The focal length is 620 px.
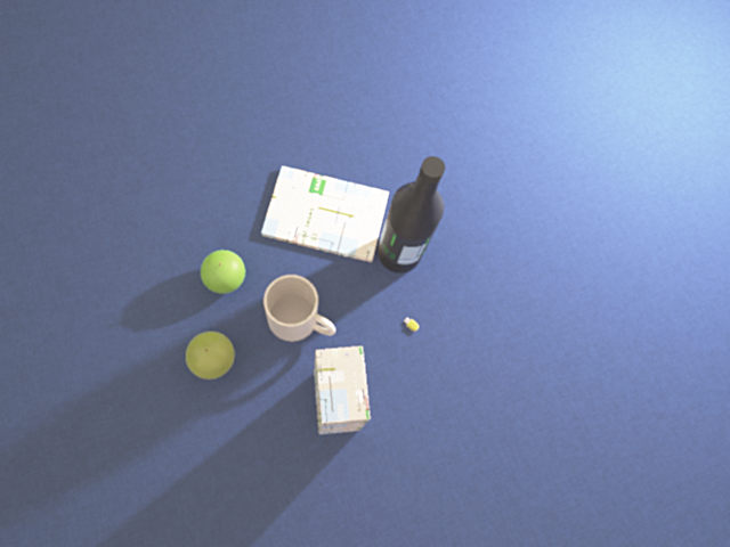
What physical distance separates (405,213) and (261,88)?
1.489ft

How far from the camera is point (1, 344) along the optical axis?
3.125ft

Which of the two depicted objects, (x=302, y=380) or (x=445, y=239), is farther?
(x=445, y=239)

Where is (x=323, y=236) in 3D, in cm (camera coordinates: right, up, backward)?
(-7.0, 6.2, -104.4)

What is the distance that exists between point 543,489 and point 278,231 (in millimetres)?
586

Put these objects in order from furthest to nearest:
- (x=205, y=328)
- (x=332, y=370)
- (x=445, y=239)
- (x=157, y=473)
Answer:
(x=445, y=239) > (x=205, y=328) > (x=157, y=473) > (x=332, y=370)

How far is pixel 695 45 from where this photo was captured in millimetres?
1265

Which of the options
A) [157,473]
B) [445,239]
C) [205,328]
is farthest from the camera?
[445,239]

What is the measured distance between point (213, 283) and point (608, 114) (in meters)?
0.803

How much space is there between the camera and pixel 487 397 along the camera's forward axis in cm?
99.3

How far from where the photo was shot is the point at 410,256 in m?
0.974

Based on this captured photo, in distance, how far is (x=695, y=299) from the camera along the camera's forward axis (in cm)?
108.1

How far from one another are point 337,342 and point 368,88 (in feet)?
1.601

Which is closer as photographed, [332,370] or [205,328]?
[332,370]

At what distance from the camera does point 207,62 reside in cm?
114.9

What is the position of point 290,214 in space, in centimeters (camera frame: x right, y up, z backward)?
(-12.6, 9.9, -105.2)

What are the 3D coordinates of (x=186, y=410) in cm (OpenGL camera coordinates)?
(-27.1, -20.9, -94.5)

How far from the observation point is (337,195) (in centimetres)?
107.1

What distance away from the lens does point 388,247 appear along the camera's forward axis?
97.5 centimetres

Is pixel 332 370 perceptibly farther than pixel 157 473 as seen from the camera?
No

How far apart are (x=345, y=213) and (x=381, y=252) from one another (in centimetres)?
10.0

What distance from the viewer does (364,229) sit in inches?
41.54

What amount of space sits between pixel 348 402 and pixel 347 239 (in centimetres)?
33.3
